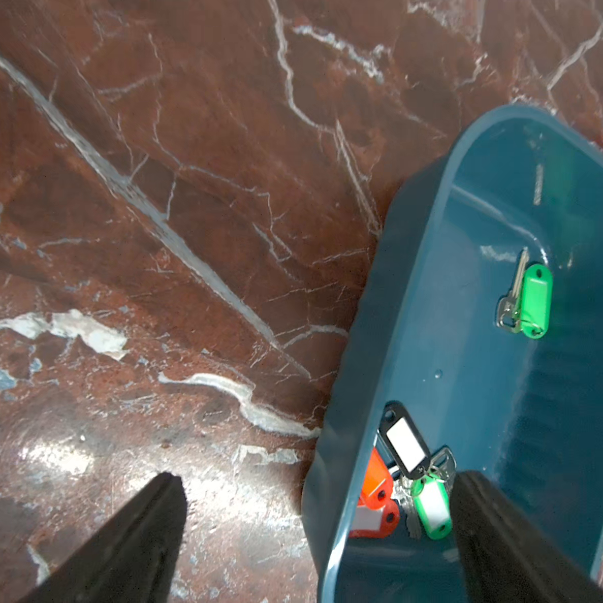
The green-tagged key located at x=537, y=280: left or right of the hand?

right

Give the depth of the green-tagged key located at x=537, y=280 relative to the camera. (Unit: centimetres)

23.8 centimeters

